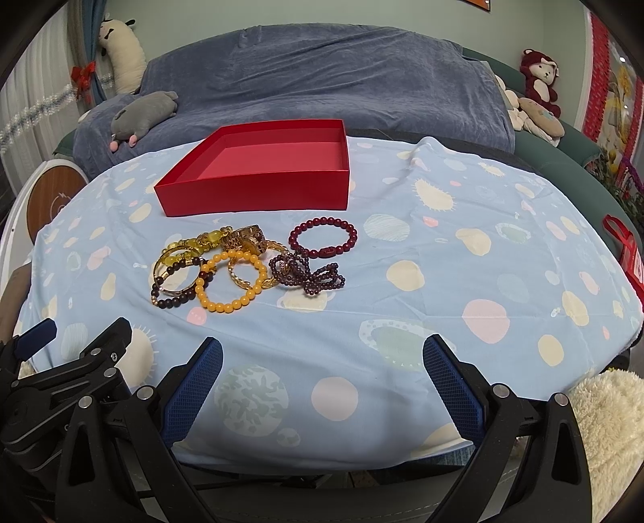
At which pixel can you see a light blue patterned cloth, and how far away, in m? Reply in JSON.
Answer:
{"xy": [463, 262], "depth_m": 0.221}

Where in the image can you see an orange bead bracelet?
(226, 308)

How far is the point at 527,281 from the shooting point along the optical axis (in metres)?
0.201

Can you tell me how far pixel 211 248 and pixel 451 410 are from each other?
0.804 feet

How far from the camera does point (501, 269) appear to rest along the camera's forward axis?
0.213 m

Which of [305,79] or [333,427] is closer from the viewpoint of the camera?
[333,427]

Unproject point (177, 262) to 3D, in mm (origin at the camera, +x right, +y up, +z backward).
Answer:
(-147, 8, -221)

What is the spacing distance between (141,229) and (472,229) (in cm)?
42.3

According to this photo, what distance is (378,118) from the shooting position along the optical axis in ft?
2.761

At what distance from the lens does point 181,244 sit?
23.7 cm

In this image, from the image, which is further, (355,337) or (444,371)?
(355,337)

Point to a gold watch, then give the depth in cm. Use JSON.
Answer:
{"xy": [248, 235], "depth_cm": 22.7}

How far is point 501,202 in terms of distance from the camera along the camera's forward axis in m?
0.304

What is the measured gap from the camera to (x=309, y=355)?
0.164 m

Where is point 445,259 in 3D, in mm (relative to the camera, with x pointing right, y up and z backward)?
(118, 11, -222)

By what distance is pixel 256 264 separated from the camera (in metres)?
0.215

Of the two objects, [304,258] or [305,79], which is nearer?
[304,258]

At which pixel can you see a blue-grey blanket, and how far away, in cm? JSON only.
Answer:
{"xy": [322, 73], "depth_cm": 98.1}

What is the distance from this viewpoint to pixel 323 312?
187 mm

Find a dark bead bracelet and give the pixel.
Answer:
(173, 302)

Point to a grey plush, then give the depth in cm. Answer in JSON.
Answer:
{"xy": [141, 113], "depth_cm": 77.7}

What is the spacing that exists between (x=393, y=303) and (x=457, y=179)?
28.4 cm

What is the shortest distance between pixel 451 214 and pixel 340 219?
14.1 centimetres
